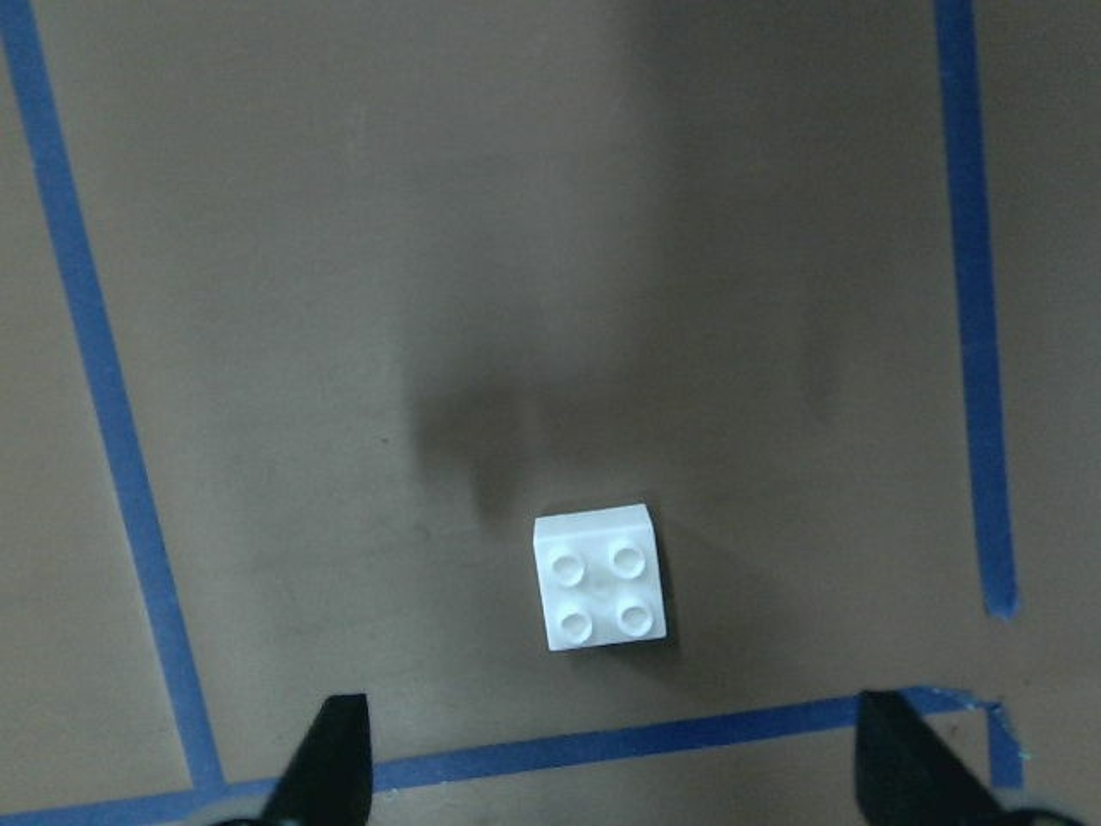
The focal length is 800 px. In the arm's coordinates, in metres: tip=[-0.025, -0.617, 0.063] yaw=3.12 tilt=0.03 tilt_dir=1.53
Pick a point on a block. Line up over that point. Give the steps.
Block: at (597, 568)
Going straight down, the gripper lands at: (603, 608)
Gap right in the image ≈ -0.001 m
Gap up in the image ≈ 0.011 m
Image right, in the arm's axes = (cos(yaw), sin(yaw)) = (cos(3.12), sin(3.12)) = (-1.000, 0.022)
Image up, in the arm's axes = (-sin(yaw), cos(yaw)) = (-0.022, -1.000)
Move = gap right × image right + gap up × image up = -0.001 × (-1.000, 0.022) + 0.011 × (-0.022, -1.000) = (0.001, -0.011) m
Target = tip + move = (-0.025, -0.617) + (0.001, -0.011) = (-0.024, -0.628) m
Length of the move = √(0.001² + (-0.011)²) = 0.011 m
Lined up before the move (within 0.02 m)? 0.011 < 0.02, so yes
